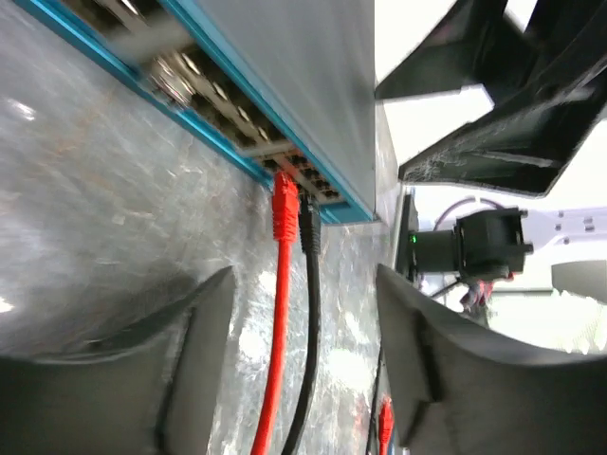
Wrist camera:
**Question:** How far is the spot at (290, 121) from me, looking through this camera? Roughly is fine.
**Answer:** 0.15 m.

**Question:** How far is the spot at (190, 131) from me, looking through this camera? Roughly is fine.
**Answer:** 0.15 m.

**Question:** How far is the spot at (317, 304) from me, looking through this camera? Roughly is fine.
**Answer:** 0.19 m.

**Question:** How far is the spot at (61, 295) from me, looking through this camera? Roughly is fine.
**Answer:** 0.10 m.

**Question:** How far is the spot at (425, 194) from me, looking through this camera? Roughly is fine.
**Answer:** 0.64 m.

